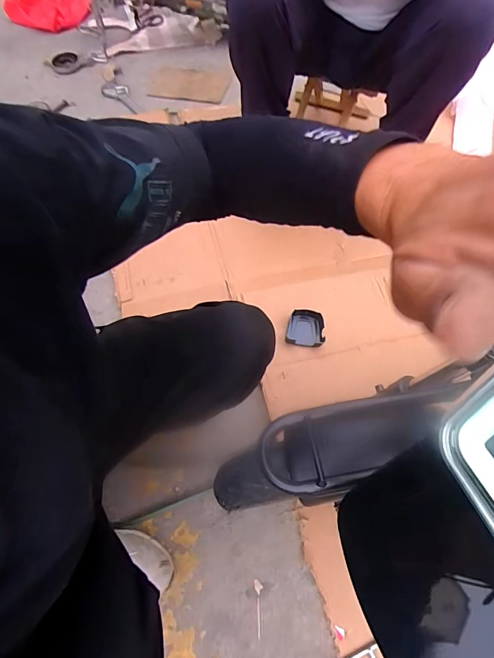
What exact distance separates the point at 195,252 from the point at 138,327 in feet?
1.464

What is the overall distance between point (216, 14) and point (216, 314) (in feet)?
4.999

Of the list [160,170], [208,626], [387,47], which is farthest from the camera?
[387,47]

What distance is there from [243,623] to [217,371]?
48.7 centimetres

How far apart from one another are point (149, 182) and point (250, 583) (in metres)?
0.699

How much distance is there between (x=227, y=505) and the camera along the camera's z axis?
19.28 inches

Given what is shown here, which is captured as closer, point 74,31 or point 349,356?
point 349,356

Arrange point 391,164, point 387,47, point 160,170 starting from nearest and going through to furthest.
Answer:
point 391,164, point 160,170, point 387,47

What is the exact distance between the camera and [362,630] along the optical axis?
0.635 metres

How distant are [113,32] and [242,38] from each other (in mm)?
1047

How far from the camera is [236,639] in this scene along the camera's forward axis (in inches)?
25.04

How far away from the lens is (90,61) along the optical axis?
5.057 ft

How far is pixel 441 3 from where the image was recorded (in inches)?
26.56

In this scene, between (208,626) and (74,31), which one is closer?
(208,626)

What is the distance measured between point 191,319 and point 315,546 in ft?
1.603

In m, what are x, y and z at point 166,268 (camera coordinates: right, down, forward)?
(-0.211, -0.158, 0.966)

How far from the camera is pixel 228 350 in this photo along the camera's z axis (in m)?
0.485

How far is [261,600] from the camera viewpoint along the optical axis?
2.156 ft

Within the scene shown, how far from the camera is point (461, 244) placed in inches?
4.69

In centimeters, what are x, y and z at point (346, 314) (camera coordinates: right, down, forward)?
(24.5, -3.6, 90.9)

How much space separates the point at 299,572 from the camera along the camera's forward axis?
66.8cm

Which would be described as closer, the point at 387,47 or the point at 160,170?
the point at 160,170

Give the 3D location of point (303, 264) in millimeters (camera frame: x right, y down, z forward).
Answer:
(155, -177, 1009)
